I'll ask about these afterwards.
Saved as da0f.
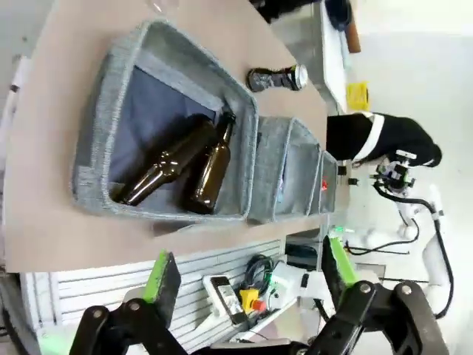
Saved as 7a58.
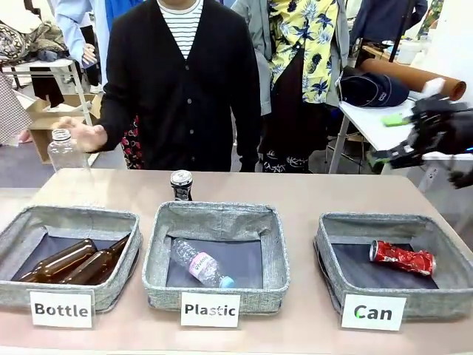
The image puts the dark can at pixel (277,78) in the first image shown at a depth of 54.4 cm.
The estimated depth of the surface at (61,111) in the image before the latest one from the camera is 24.6 cm.
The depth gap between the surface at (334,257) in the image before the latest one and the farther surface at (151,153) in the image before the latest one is 24.0 cm.
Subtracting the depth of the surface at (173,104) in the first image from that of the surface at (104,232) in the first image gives -8.6 cm.
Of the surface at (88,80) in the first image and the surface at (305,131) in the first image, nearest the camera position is the surface at (88,80) in the first image.
